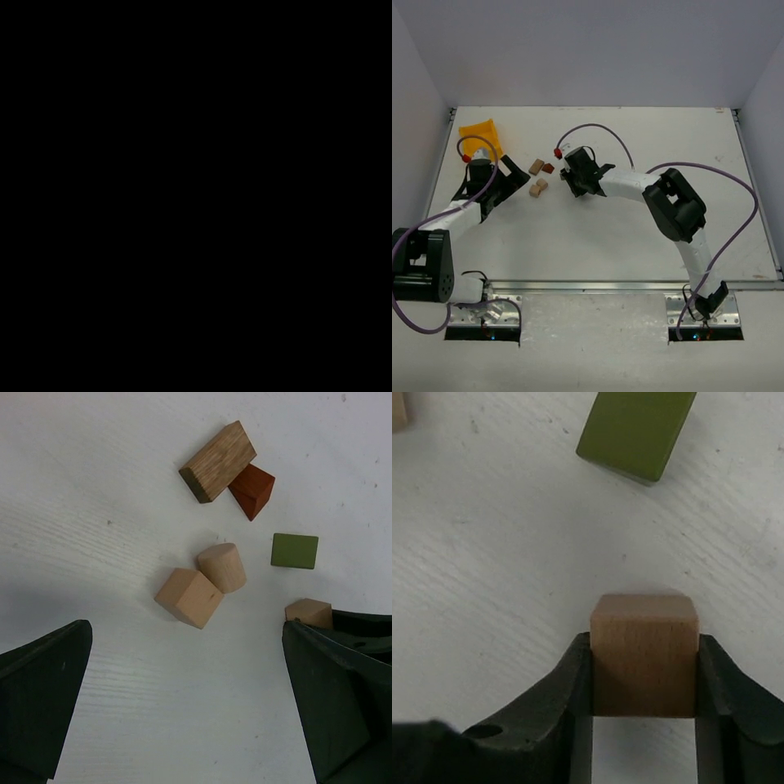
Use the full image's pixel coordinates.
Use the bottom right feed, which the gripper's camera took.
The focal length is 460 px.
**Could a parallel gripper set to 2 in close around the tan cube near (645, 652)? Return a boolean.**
true

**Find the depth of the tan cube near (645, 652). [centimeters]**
13 cm

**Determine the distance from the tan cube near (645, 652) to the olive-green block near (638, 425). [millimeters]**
65 mm

